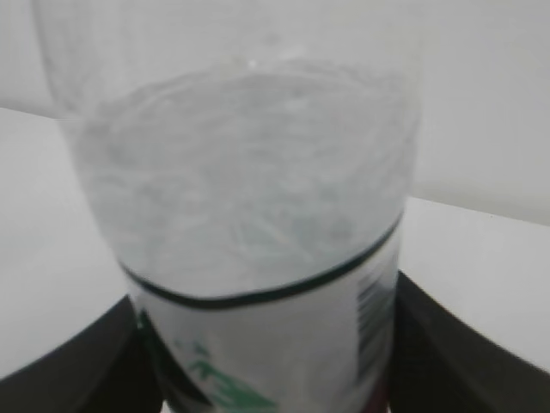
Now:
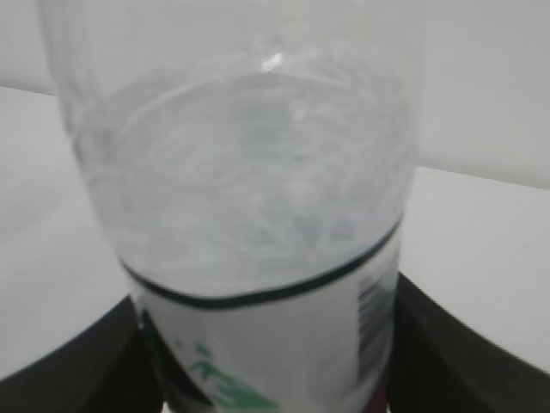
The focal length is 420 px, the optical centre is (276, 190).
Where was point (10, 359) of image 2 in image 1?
out of view
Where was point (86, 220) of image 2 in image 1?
[25, 289]
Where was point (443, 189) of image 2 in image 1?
out of view
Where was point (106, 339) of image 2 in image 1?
on the gripper
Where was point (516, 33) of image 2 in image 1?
out of view
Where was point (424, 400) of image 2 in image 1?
on the gripper
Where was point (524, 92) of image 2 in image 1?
out of view
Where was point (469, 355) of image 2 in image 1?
on the gripper
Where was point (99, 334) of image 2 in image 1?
on the gripper
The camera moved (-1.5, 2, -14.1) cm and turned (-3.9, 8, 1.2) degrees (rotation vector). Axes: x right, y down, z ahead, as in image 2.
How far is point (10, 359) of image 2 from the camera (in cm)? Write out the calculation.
Match in image 1: out of view, so can't triangulate
Estimated depth ≈ 26.5 cm
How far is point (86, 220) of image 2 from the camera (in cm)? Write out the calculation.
Match in image 1: (25, 289)
Lens distortion: small
Corrected for the turn = (25, 289) rotated by (3.9, -8, -1.2) degrees = (-56, 274)
Parallax in x = -56 − 86 = -142 px
Pixels from centre = -56 − 276 = -332 px
Depth = (focal length × move right − pixels from centre × move ahead) ÷ parallax = (420 × (-1.5) − (-332) × (-14.1)) ÷ (-142) = (-630 − 4681.2) ÷ (-142) = -5311.2 ÷ (-142) = 37.4 cm
